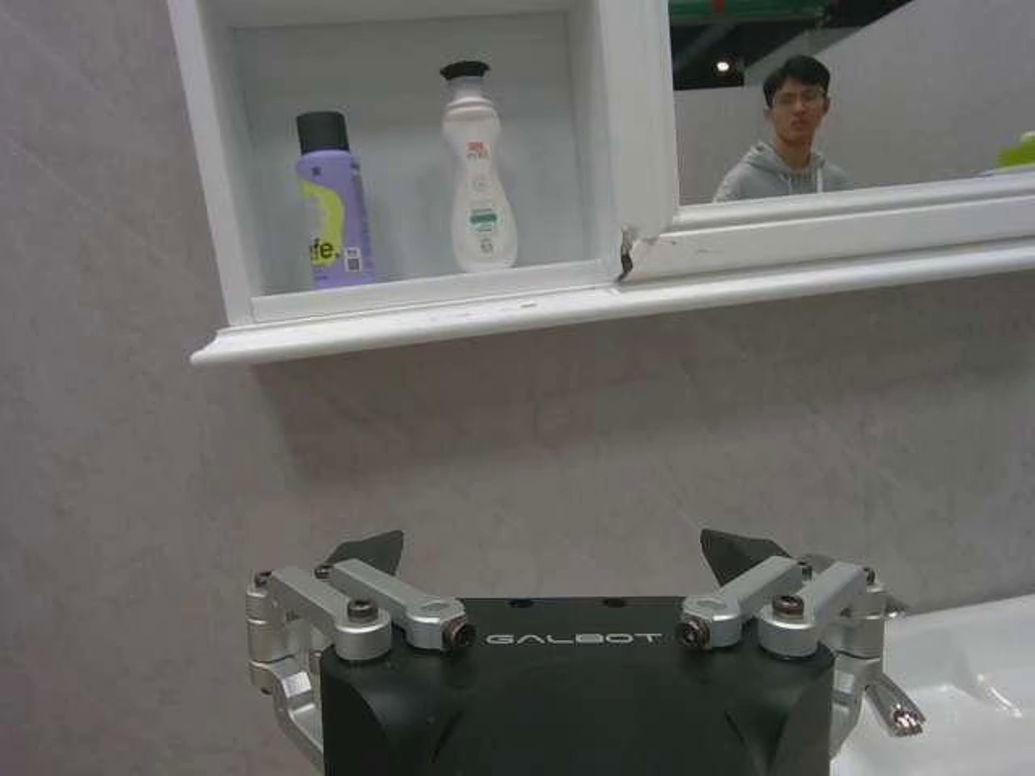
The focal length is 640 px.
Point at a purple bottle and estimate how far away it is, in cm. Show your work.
Pixel: (332, 198)
Opposite edges: (319, 112), (346, 285)
Apparent span = √((346 − 319)² + (285 − 112)²) = 175 px
Real span ≈ 12.0 cm
Distance = focal length × real span / apparent span = 640 × 12.0 / 175 = 43.9 cm
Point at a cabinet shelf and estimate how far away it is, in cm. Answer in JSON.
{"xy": [406, 317], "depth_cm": 44.4}
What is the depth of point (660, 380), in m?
0.595
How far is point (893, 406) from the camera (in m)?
0.639
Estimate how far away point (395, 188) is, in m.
0.531
